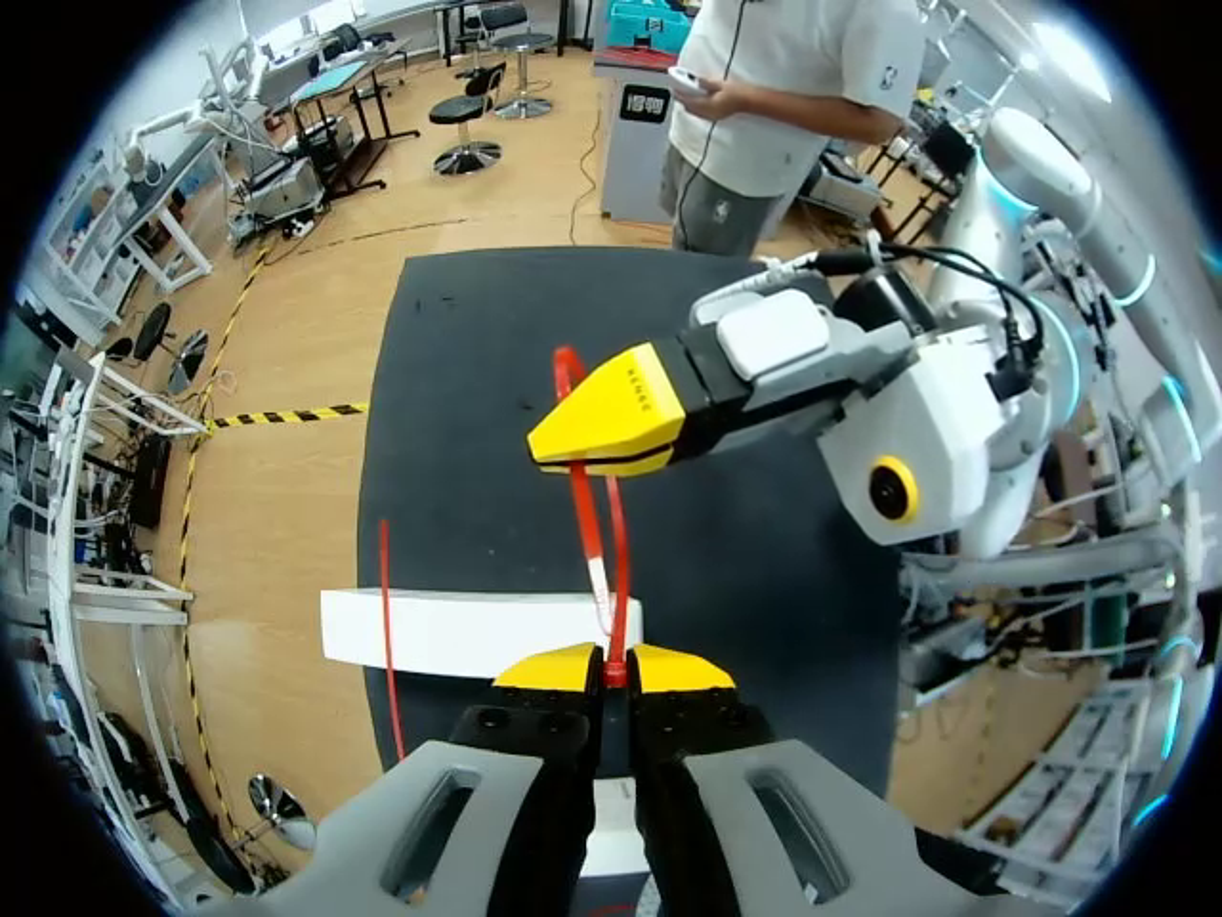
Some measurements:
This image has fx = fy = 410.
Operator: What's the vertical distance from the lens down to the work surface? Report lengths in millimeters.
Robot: 426 mm
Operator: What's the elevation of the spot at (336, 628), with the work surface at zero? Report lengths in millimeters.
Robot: 110 mm
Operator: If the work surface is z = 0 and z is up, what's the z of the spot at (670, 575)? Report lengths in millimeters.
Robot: 0 mm
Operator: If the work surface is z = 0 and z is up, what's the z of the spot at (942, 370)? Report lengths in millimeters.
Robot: 352 mm
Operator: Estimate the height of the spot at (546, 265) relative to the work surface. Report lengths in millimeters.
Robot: 0 mm
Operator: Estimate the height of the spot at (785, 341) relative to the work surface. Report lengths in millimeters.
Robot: 341 mm
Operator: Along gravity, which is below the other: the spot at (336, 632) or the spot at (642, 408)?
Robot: the spot at (336, 632)
